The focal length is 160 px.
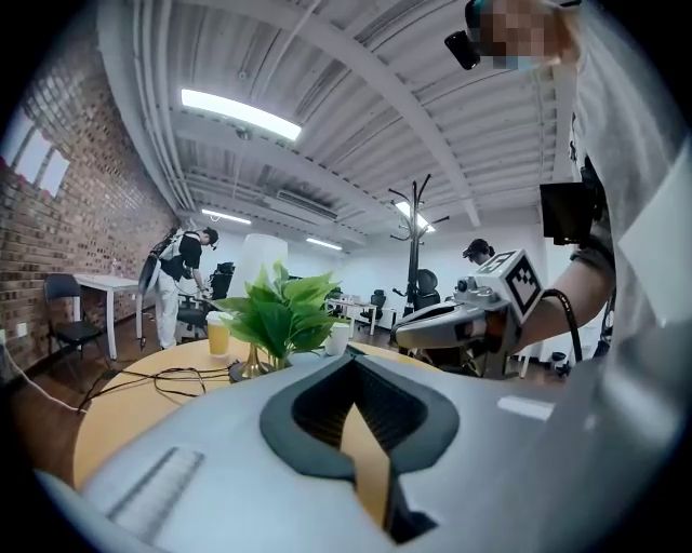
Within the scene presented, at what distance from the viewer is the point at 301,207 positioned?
3.154m

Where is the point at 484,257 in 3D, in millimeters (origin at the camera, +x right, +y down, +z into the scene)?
(1168, -149, 1176)

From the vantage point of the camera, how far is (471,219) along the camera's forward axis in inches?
107.64

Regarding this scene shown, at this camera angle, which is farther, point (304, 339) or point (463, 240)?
point (463, 240)

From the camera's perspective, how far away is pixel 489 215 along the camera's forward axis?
2.763m

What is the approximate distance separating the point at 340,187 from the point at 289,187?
3.967ft

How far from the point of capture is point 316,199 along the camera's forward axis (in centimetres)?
345.5

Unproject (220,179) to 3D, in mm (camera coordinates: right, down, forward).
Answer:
(-2687, -1971, 2569)

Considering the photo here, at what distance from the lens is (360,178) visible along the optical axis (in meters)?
2.675

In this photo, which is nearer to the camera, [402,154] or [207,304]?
[207,304]

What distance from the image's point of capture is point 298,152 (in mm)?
2122

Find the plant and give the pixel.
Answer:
[279, 314]

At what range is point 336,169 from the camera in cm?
246.5

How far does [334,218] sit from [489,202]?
331.4 centimetres

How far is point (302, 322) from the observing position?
0.219m

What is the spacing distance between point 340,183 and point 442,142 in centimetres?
170.1

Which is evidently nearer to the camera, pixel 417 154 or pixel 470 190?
pixel 417 154

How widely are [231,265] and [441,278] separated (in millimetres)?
4133
